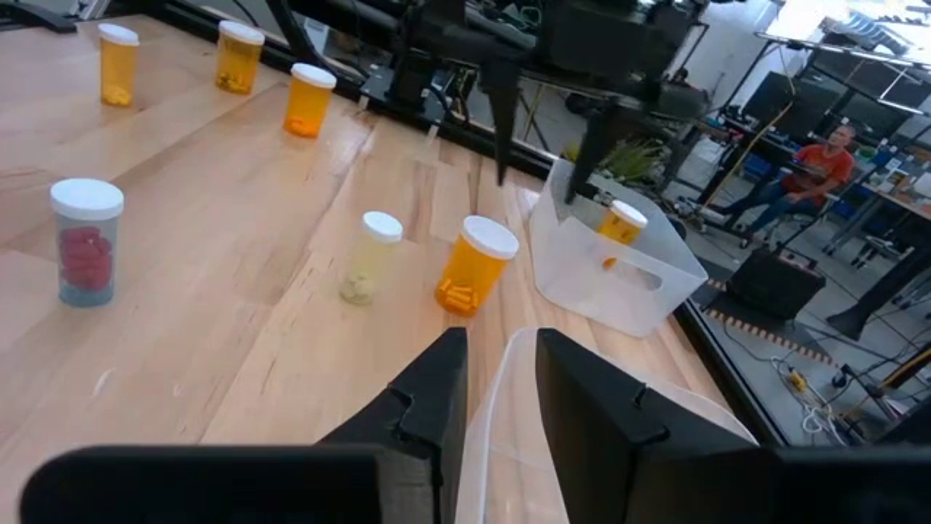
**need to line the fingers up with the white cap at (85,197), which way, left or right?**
left

